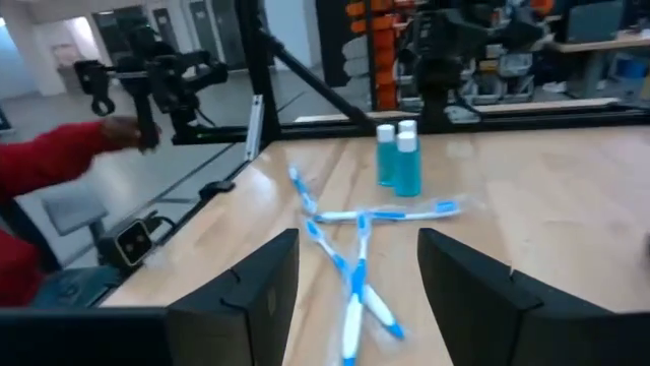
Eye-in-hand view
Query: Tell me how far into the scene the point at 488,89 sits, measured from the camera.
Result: 81 inches.
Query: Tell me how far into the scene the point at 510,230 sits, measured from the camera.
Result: 14 inches.
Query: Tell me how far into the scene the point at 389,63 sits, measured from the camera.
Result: 99 inches.
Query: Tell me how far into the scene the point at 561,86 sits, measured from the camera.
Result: 116 inches.
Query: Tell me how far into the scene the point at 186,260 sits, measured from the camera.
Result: 15 inches.
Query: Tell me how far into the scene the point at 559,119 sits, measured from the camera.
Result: 23 inches.
